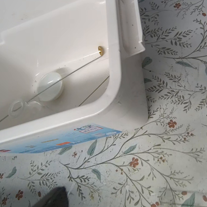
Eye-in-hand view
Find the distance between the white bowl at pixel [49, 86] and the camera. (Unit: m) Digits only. 0.455
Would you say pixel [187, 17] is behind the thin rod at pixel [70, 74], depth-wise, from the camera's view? Nope.
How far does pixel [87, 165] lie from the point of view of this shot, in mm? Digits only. 373
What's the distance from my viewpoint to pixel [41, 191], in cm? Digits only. 41.0
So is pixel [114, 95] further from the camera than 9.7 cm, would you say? Yep.
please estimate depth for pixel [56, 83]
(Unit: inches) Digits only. 17.5
